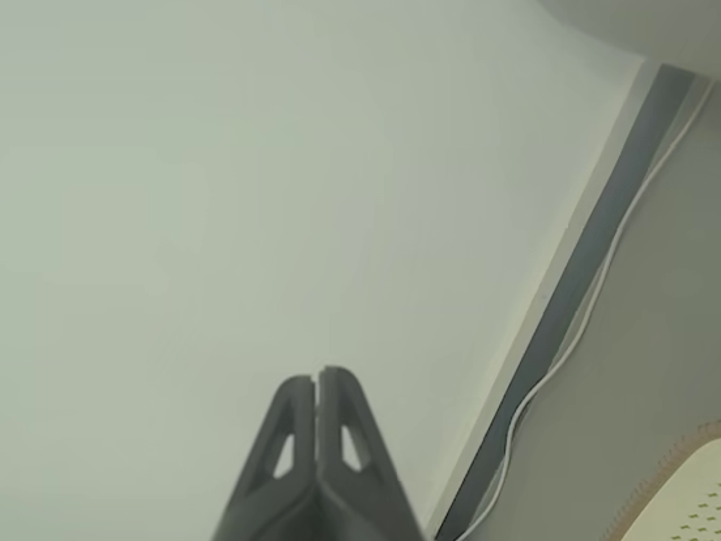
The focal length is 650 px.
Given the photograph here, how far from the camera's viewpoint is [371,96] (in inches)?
27.70

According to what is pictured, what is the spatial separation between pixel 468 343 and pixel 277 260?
0.290m

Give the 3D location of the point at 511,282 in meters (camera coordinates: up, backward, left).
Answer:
(-0.015, -0.850, -0.188)

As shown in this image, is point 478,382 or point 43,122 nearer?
point 43,122

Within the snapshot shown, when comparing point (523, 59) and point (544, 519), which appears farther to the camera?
point (544, 519)

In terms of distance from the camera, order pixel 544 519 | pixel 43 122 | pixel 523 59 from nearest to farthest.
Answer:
pixel 43 122 → pixel 523 59 → pixel 544 519

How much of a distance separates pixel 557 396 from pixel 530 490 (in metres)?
0.138

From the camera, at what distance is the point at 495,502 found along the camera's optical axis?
965mm

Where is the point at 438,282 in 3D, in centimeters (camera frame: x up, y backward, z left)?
(-1.5, -82.5, -9.2)

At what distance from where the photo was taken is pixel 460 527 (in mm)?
1019

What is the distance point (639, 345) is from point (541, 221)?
0.613 ft

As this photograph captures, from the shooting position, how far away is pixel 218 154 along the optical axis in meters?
0.692

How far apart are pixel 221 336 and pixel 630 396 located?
0.486 m

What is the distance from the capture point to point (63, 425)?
79.2cm

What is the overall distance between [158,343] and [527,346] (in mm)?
485

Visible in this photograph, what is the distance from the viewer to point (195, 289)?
0.751m

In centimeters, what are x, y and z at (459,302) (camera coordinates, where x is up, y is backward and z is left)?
(-4.0, -84.5, -12.1)

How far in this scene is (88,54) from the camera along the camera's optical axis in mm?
621

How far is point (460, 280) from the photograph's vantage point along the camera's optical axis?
0.831 metres

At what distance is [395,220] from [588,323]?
0.291 meters

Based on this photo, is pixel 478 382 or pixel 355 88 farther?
pixel 478 382

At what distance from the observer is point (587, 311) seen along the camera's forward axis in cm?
85.7

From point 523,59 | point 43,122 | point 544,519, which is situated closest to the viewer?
point 43,122
